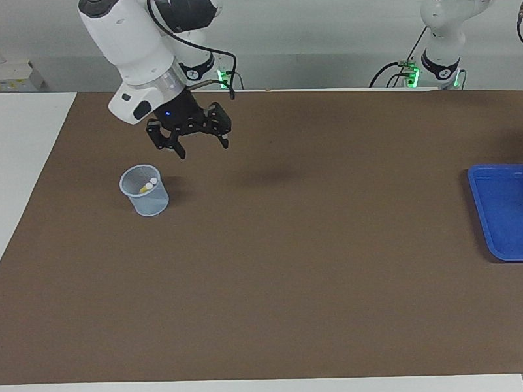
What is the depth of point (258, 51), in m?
1.89
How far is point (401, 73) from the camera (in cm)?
144.0
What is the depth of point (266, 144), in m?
1.12
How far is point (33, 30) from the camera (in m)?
1.74
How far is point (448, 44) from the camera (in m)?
1.23
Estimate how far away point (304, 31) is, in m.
1.81
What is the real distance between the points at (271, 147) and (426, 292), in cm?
54.7
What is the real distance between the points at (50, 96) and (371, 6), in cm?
124.9
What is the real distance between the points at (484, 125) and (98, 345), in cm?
110.4
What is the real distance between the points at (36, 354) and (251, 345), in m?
0.42
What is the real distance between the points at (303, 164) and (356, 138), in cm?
17.6
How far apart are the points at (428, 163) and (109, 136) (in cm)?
88.9
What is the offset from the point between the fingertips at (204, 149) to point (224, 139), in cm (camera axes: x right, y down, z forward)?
4.8, -2.0, -2.6
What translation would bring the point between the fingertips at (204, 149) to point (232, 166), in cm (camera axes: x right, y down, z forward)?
0.1, 3.4, 24.8
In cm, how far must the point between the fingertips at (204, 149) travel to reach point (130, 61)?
26.3
